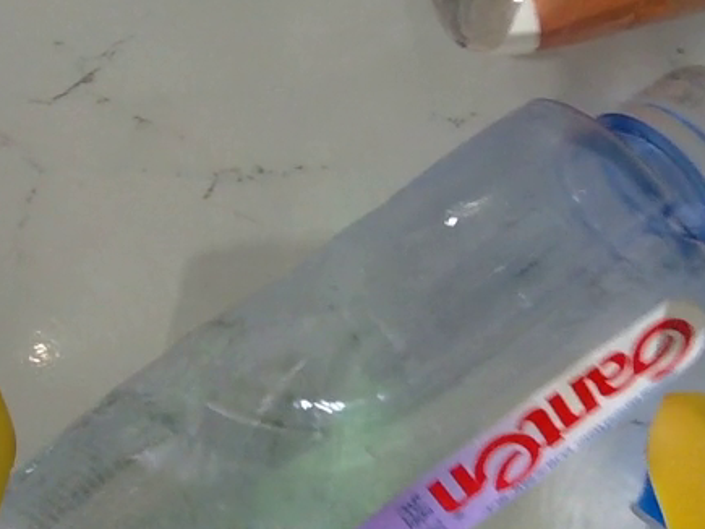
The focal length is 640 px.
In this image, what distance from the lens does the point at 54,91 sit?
142mm

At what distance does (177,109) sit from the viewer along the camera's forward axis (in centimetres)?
14.4

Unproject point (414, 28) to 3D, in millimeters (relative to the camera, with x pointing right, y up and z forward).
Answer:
(14, 55, 145)

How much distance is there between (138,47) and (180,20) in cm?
1.2

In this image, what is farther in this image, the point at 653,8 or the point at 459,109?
the point at 459,109

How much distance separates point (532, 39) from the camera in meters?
0.107

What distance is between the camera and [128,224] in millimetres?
145

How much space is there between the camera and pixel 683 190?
10.3cm

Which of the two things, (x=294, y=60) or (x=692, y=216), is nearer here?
(x=692, y=216)

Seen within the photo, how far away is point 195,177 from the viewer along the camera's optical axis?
0.145 meters

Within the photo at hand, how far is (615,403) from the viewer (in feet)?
0.329

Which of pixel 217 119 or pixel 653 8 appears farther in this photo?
pixel 217 119

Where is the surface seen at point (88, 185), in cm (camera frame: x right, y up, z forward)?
(-6.2, 1.8, 14.4)

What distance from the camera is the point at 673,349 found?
0.323ft

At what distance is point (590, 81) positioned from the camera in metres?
0.148

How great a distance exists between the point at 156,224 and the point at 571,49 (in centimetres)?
10.5

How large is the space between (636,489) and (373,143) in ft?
0.333

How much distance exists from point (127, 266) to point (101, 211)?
14mm

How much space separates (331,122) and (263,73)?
0.064ft

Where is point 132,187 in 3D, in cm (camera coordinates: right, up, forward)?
(-5.1, 1.8, 14.5)

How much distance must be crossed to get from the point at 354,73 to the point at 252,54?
24 mm
